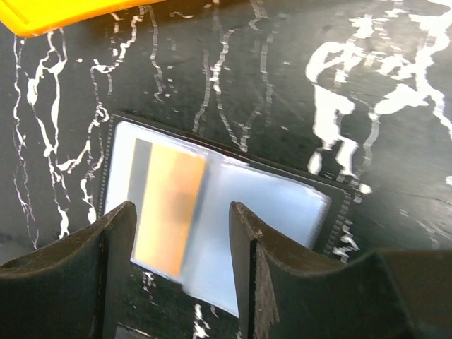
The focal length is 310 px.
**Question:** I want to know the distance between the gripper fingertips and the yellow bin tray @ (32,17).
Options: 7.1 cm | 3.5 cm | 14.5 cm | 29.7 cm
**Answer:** 14.5 cm

